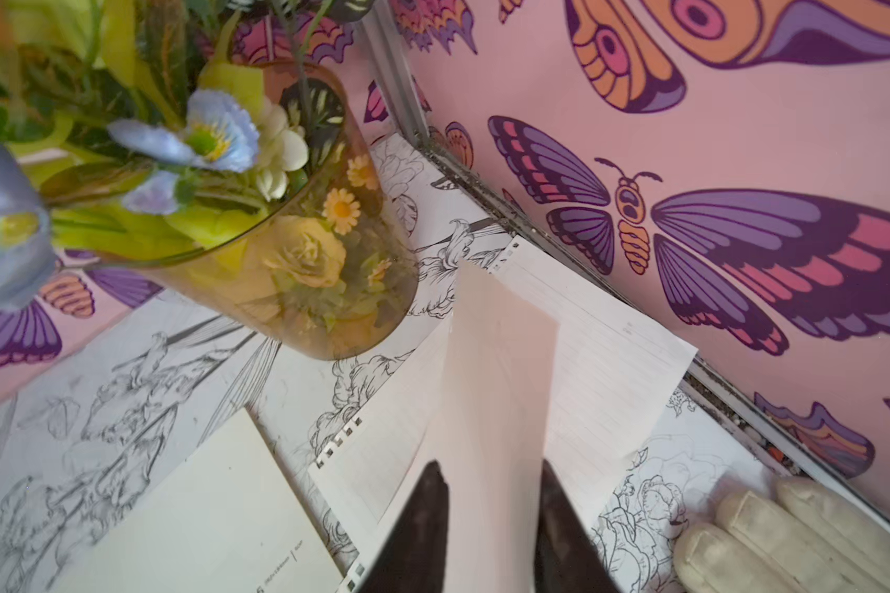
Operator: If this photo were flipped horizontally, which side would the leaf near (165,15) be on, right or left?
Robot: right
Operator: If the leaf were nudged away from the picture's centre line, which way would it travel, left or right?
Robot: left
